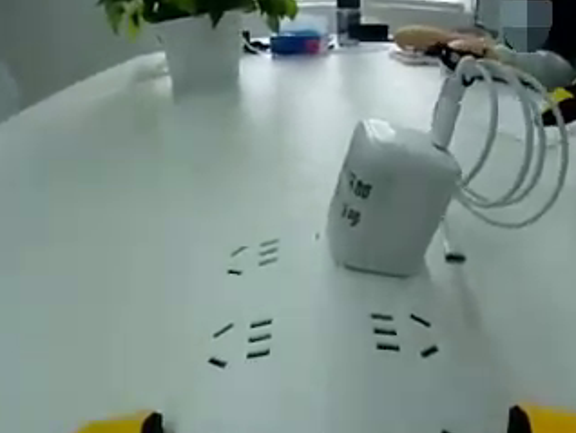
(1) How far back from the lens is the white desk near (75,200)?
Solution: 29 centimetres.
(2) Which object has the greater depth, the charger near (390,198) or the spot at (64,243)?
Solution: The spot at (64,243).
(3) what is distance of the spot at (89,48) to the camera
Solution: 193 centimetres.
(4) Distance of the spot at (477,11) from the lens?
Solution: 164 centimetres.
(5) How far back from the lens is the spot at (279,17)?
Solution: 69 centimetres.
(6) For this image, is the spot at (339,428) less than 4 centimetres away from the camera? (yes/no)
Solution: No.
